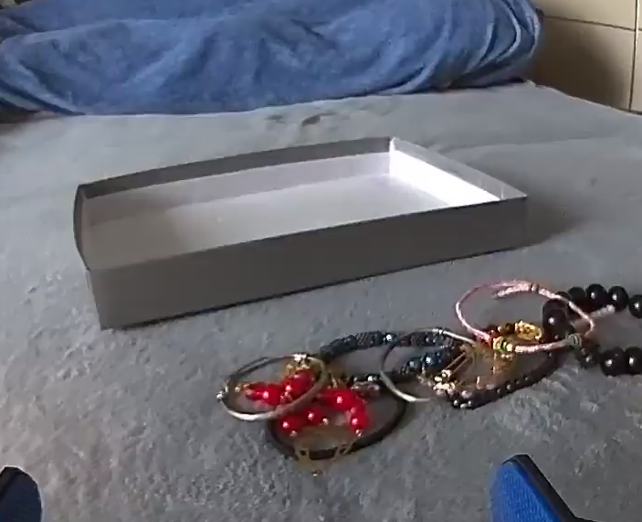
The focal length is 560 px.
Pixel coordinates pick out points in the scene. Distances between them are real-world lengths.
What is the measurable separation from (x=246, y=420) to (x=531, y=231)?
284mm

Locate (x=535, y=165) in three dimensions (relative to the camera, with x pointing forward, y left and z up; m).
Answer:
(0.587, -0.238, 0.108)

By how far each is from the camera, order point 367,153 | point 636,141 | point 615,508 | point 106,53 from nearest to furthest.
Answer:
point 615,508 → point 367,153 → point 636,141 → point 106,53

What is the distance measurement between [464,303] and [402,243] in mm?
53

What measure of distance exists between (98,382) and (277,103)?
886 mm

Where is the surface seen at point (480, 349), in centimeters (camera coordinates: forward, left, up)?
(25.3, -7.5, -4.0)

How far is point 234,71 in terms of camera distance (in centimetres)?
102.8

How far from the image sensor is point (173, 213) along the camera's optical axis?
0.444 m

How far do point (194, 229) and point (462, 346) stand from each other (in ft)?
0.757

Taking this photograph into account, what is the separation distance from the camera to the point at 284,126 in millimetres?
749

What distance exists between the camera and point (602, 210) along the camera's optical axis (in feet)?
1.499

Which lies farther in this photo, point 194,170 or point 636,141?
point 636,141

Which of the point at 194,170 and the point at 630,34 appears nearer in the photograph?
the point at 194,170

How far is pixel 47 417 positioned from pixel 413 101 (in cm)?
88.0

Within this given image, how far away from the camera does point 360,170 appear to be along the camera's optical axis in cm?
51.2

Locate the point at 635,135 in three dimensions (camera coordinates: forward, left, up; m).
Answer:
(0.764, -0.490, 0.202)

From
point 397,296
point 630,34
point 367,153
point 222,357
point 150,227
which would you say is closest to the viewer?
point 222,357

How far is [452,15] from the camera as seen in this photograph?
1.069m

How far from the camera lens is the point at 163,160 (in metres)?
0.612

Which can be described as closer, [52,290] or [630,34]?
[52,290]

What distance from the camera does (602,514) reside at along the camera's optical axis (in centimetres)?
16.5

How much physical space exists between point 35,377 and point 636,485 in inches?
10.70

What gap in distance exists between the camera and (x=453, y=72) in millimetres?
1093
